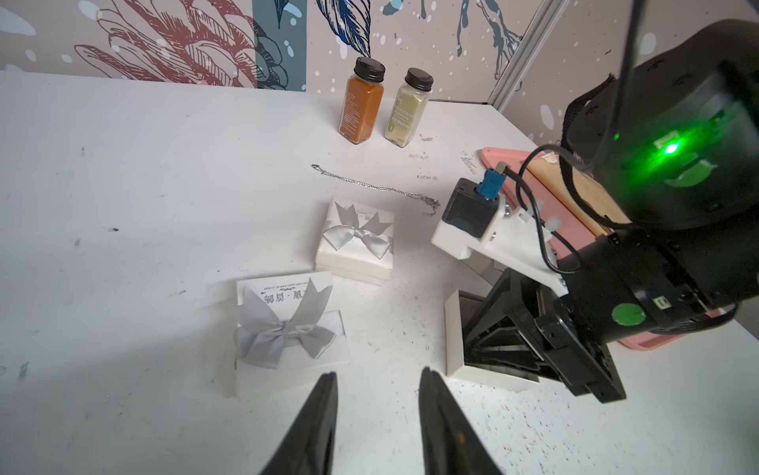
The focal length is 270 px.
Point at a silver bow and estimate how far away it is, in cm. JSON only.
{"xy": [265, 335], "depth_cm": 18.1}
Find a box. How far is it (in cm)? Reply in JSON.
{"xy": [352, 261], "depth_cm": 25.1}
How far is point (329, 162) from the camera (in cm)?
38.4
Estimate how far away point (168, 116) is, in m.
0.34
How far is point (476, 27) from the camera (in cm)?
60.8
